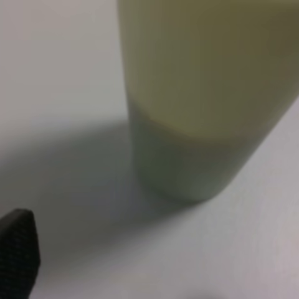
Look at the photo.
Answer this for the image: pixel (146, 146) closer to the camera than the yellow-green tumbler at (200, 106)?
Answer:
No
From the camera's viewpoint, is pixel (63, 140) closer in than pixel (220, 112)?
Answer:
No
What's the depth of pixel (203, 81) in this frame?
Answer:
Around 107 mm
I want to know how far pixel (230, 123) is from the camera.
Answer:
Around 126 mm
